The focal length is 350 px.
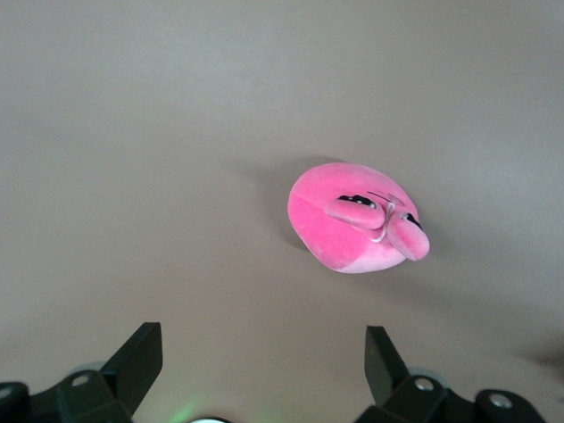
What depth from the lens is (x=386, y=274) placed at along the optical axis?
1.826 ft

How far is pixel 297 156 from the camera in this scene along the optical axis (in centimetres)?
53.2

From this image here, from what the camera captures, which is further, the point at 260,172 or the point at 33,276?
the point at 33,276

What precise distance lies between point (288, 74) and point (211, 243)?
29.1cm

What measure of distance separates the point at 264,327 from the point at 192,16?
0.506 m

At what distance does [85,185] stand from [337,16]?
0.477 meters

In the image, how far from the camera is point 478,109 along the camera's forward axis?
1.612 feet

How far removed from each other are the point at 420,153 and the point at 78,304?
0.643 metres

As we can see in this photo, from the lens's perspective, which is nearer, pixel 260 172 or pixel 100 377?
pixel 100 377

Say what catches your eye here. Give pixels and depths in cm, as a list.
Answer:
- pink toy (355, 217): 35.9 cm

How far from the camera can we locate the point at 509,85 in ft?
1.577

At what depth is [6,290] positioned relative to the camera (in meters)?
0.639

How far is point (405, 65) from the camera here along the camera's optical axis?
49.0 cm

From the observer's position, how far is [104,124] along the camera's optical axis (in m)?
0.554

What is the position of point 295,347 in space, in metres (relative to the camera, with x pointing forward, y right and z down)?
(0.600, 0.024, 0.238)

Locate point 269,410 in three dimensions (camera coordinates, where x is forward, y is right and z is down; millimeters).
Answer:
(633, -24, 370)

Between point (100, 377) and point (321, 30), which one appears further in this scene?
point (321, 30)

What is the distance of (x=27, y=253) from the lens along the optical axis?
0.618 m
